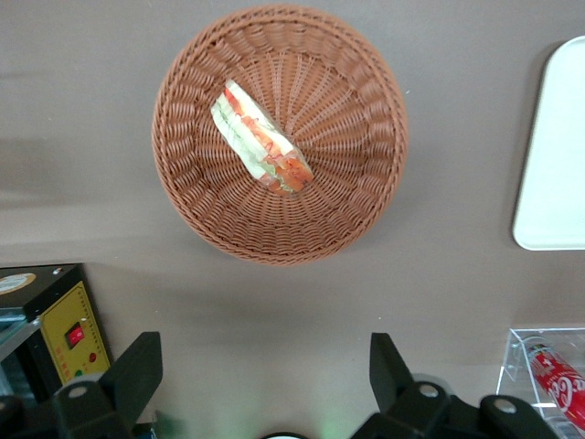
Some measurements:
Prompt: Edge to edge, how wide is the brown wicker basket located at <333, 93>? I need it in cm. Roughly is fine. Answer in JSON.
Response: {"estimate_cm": 29}

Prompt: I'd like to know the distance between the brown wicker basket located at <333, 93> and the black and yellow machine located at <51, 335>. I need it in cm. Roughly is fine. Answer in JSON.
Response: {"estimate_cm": 47}

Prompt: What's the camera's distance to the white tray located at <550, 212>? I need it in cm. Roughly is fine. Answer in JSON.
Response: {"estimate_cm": 48}

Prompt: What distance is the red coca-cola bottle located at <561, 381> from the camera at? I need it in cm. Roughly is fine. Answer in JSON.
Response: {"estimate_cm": 47}

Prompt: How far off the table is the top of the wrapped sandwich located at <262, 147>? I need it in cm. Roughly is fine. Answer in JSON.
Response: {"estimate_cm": 13}

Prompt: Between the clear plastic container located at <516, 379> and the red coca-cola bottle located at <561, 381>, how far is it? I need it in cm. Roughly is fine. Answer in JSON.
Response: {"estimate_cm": 10}

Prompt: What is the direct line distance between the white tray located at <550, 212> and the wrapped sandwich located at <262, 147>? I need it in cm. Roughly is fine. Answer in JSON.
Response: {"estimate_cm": 40}

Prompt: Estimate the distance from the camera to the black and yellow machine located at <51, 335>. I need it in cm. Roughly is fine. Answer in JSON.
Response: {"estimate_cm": 45}

